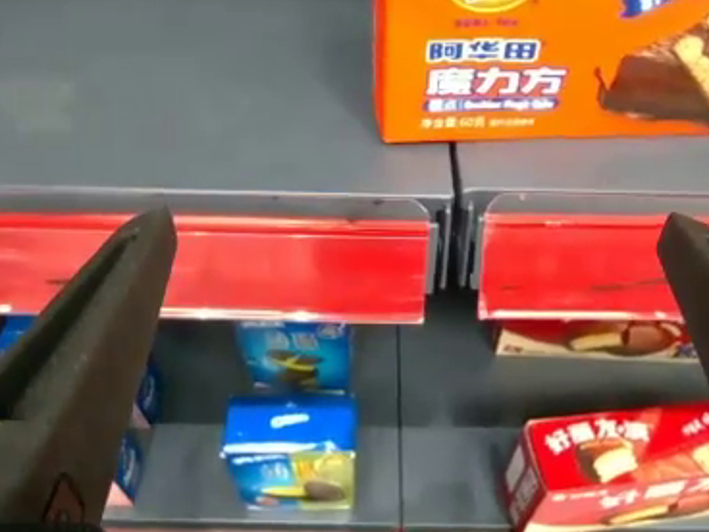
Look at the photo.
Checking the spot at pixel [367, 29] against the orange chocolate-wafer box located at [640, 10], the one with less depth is the orange chocolate-wafer box located at [640, 10].
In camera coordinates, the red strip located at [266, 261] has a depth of 228 mm.
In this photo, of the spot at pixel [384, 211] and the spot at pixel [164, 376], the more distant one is the spot at pixel [164, 376].
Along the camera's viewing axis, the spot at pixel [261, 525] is 545 mm out.
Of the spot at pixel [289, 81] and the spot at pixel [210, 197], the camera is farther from the spot at pixel [289, 81].
